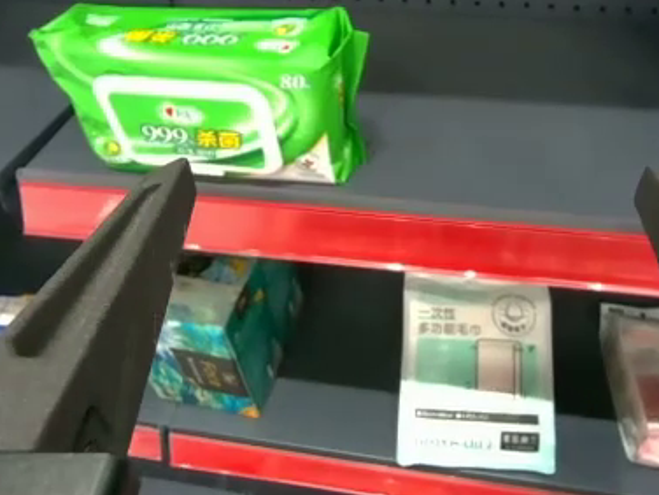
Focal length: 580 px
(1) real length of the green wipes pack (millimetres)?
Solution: about 193mm
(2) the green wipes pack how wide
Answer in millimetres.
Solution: about 109mm
